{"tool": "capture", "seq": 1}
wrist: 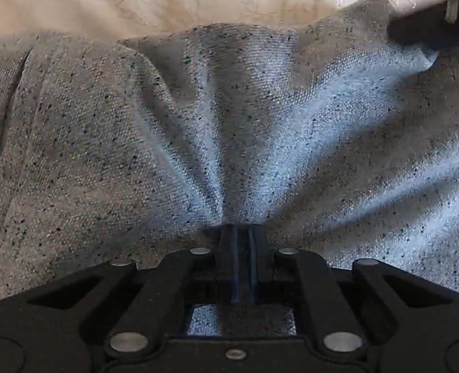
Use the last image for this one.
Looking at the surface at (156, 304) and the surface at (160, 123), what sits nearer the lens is the surface at (156, 304).
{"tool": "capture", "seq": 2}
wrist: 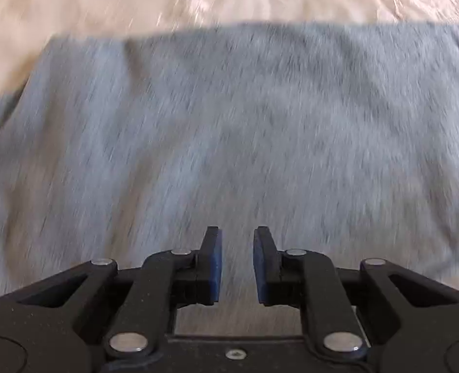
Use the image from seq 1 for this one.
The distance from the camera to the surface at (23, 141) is 15 cm.
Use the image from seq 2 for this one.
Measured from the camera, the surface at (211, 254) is 11 cm away.
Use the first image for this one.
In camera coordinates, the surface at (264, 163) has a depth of 17 cm.
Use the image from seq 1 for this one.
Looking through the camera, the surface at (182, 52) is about 17 cm away.
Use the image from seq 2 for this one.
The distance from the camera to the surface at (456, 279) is 22 cm.
